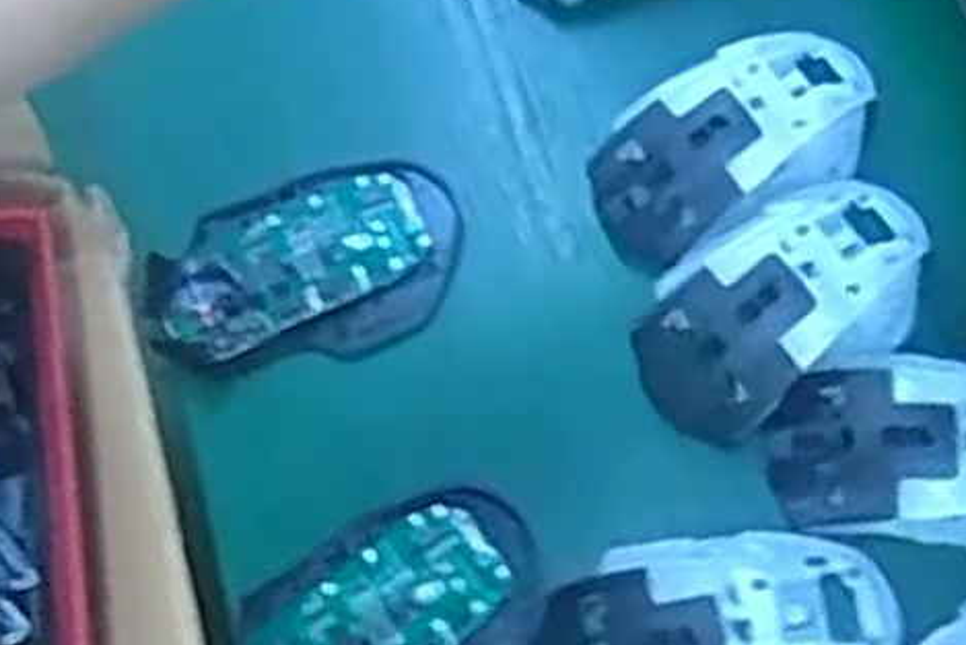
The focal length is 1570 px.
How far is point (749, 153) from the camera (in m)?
0.57
